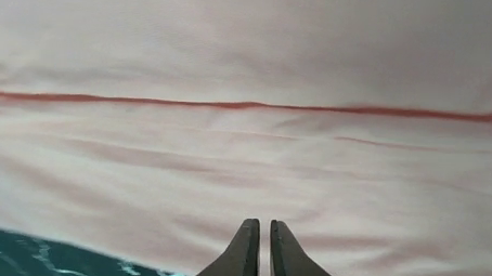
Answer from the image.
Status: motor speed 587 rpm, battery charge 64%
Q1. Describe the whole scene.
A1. A pale pink cloth fills most of the view, with a reddish fold or seam running across it and softer wrinkles below. A dark, blue-green surface with pale markings shows at the bottom left. The black tips of a gripper are visible at the bottom edge.

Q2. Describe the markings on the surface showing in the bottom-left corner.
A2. Pale, irregular lines

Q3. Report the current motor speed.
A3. 587 rpm

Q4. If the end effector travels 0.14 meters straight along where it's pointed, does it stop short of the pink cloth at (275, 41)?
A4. Nope.

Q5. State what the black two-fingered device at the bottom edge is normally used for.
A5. Grasping and holding objects

